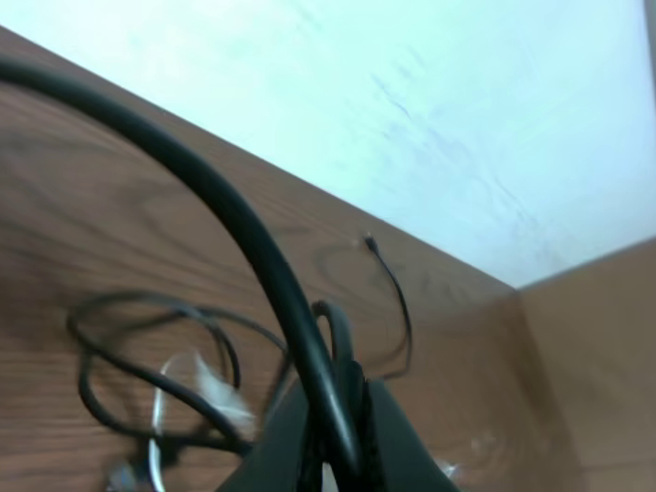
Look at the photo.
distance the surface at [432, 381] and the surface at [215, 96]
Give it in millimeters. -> Approx. 416 mm
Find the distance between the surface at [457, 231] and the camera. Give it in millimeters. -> Approx. 727 mm
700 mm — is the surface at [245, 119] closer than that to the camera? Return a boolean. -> True
